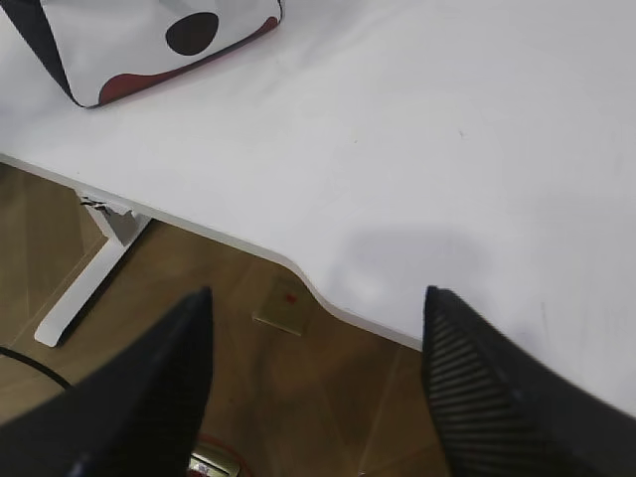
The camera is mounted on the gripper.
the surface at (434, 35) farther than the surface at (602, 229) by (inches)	5.8
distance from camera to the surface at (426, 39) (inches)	20.2
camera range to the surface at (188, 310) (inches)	4.1
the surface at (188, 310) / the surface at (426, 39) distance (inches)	18.9
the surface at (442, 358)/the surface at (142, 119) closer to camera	surface at (442, 358)
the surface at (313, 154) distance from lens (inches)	16.5
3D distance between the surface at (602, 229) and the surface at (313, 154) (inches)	9.1
